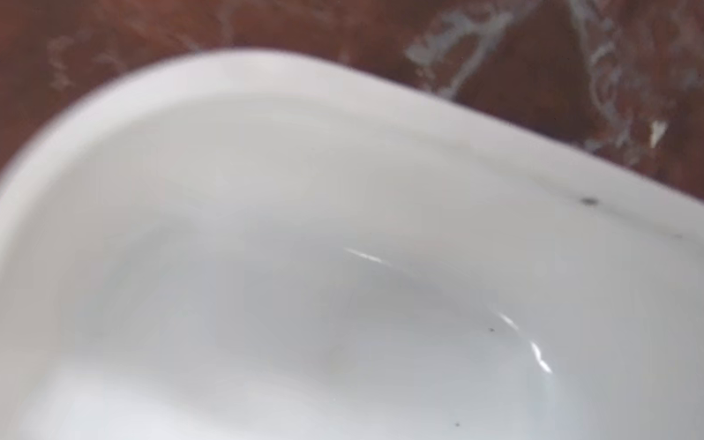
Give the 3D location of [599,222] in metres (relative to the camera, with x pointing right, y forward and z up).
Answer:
(0.040, 0.121, -0.002)

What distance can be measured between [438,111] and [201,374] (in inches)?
3.35

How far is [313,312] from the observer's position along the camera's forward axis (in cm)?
16.0

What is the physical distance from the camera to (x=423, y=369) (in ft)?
0.556

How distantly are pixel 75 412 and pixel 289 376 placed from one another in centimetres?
5.7

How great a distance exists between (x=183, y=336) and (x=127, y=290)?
1.9cm

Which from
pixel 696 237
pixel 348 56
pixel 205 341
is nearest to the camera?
pixel 696 237

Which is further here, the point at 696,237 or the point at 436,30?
the point at 436,30

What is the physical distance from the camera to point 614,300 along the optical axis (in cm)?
14.5

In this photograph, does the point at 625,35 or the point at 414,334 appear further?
the point at 625,35

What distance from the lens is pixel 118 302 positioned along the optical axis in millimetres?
143

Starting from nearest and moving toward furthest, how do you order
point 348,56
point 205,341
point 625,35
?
point 205,341 → point 348,56 → point 625,35

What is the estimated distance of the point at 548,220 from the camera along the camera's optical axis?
12.6 cm

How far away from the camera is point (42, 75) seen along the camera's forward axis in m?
0.145

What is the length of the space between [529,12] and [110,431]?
0.153 meters

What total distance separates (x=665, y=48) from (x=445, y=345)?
0.319 feet

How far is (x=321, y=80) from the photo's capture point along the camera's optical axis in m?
0.100

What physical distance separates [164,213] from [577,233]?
88 mm

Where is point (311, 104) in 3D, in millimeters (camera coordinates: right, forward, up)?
(-7, 100, 17)

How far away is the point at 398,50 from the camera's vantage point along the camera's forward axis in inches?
6.99

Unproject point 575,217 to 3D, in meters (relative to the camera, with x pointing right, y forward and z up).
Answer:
(0.036, 0.122, -0.001)

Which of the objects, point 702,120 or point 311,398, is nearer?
point 311,398

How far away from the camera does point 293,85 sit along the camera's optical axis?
0.098 meters
